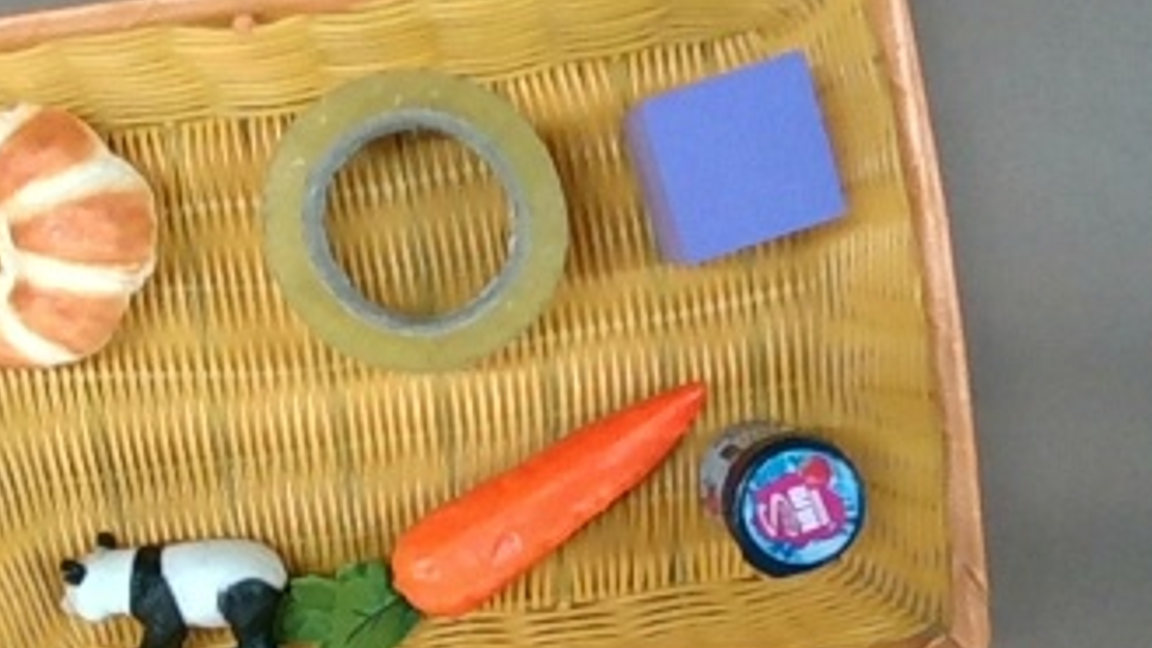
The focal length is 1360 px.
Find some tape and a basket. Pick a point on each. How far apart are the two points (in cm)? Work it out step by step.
Tape: at (411, 99), depth: about 49.2 cm
Basket: at (215, 422), depth: about 55.9 cm
Difference across the image: about 14.4 cm
Depth difference = 55.9 - 49.2 = 6.7 cm
Distance = sqrt(difference across the image^2 + depth difference^2) = sqrt(14.4^2 + 6.7^2) = 15.9 cm
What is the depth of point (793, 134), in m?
0.48
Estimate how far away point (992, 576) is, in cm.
56.8
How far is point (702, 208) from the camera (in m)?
0.48
